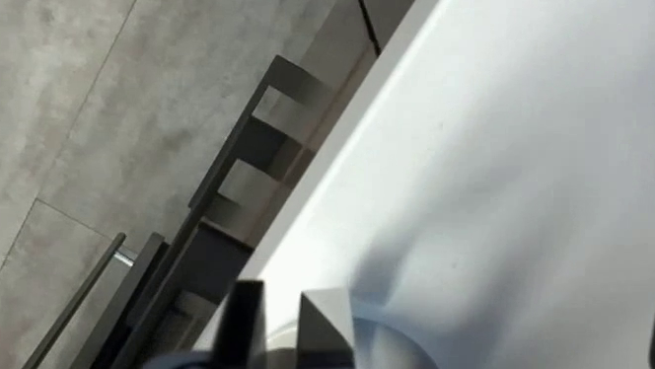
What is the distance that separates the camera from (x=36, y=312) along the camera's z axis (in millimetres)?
1234

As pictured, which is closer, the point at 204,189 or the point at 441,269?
the point at 441,269

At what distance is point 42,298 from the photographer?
4.018ft

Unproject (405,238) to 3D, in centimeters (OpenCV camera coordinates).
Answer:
(2.5, 1.7, 22.8)

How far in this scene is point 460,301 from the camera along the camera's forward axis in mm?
235

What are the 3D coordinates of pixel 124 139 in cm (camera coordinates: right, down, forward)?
(-31.4, -6.9, 112.4)

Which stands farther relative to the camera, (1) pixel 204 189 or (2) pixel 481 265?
(1) pixel 204 189

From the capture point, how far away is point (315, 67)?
31.64 inches

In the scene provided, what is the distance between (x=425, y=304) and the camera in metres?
0.236

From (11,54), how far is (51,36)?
7.0cm

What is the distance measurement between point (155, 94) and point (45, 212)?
27.6 centimetres

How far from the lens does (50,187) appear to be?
115.3 cm

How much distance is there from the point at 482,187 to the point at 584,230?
35mm

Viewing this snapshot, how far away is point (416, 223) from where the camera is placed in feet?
0.743

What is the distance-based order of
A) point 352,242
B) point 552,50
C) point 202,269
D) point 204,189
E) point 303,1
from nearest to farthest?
point 552,50, point 352,242, point 202,269, point 204,189, point 303,1

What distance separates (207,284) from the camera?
35.7 cm

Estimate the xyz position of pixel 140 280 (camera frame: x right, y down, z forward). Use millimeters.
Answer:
(-242, 125, 931)

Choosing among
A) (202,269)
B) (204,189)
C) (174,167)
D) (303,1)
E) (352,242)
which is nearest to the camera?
(352,242)

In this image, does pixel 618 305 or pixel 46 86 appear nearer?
pixel 618 305

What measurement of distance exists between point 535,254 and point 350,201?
61 millimetres

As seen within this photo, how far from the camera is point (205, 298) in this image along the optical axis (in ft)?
1.186

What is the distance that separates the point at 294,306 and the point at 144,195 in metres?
0.961

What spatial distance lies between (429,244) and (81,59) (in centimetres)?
96.3
